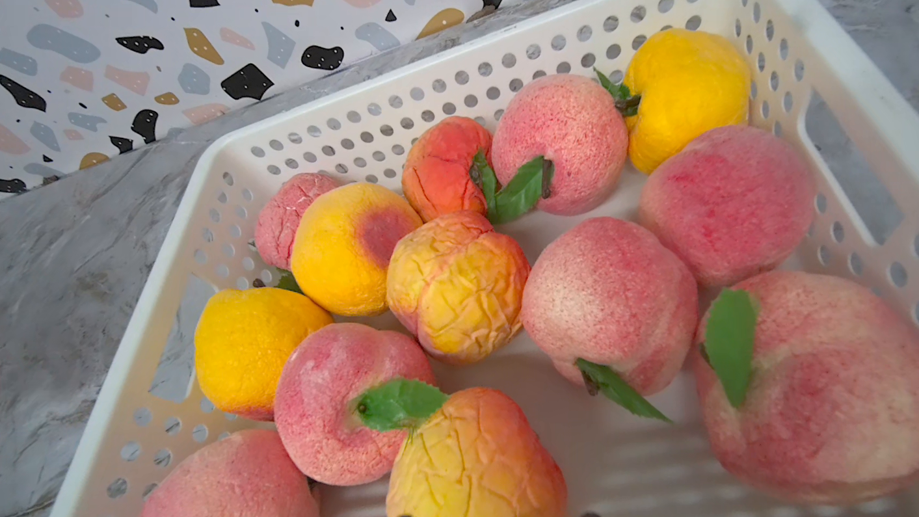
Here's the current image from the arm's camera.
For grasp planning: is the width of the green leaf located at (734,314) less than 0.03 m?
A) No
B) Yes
B
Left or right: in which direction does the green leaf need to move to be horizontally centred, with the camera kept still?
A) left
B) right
A
